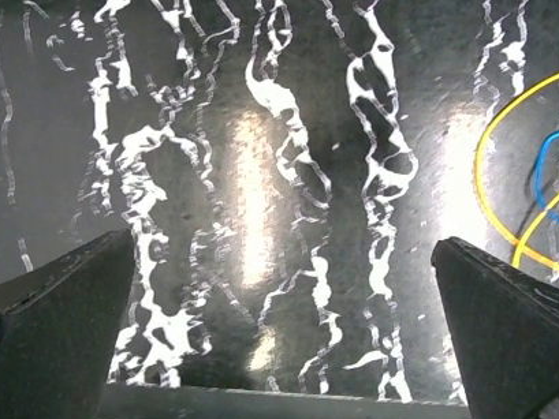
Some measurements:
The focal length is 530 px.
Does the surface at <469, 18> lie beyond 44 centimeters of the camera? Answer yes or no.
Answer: No
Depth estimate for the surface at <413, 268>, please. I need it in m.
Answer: Around 0.294 meters.
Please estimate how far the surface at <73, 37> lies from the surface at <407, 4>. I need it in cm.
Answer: Estimated: 18.7 centimeters.
